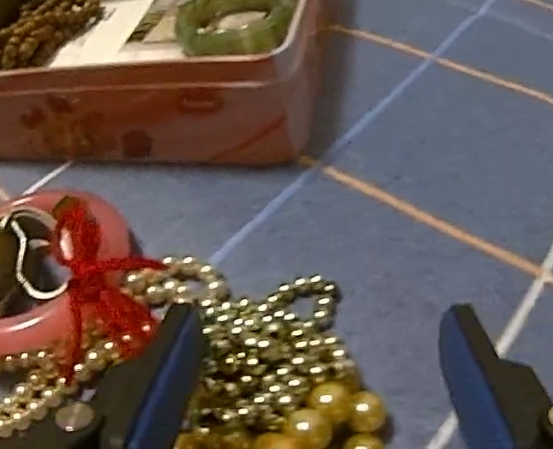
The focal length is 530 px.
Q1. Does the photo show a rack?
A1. no

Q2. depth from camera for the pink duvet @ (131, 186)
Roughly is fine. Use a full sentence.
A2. I can't see the pink duvet here.

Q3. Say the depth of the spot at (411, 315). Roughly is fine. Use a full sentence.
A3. From the look of it, the spot at (411, 315) is 15 cm from the camera.

